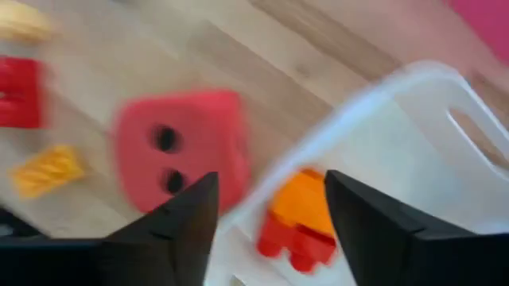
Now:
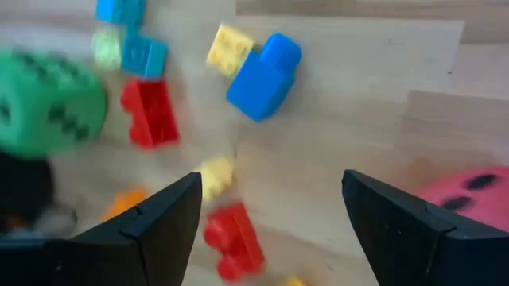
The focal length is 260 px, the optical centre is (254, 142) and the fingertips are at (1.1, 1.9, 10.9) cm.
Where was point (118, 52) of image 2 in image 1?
out of view
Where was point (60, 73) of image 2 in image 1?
out of view
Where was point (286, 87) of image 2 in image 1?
out of view
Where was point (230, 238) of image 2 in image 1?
[12, 79]
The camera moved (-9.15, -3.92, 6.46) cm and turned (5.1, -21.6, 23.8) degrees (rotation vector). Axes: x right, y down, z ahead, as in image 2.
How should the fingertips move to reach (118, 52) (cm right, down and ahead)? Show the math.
In image 1: out of view, so can't triangulate
Depth by eye ≈ 23.9 cm
Right of the camera ≈ -12.7 cm
Down from the camera ≈ -8.3 cm
Offset = (right, down, depth) − fingertips = (-12.7, -8.3, 23.9) − (1.1, 1.9, 10.9) = (-13.8, -10.2, 13.0) cm
Would closing now pinch that exact spot? no
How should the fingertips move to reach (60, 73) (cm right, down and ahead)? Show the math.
In image 1: out of view, so can't triangulate
Depth by eye ≈ 24.6 cm
Right of the camera ≈ -18.7 cm
Down from the camera ≈ -6.6 cm
Offset = (right, down, depth) − fingertips = (-18.7, -6.6, 24.6) − (1.1, 1.9, 10.9) = (-19.8, -8.5, 13.7) cm
Would closing now pinch that exact spot? no
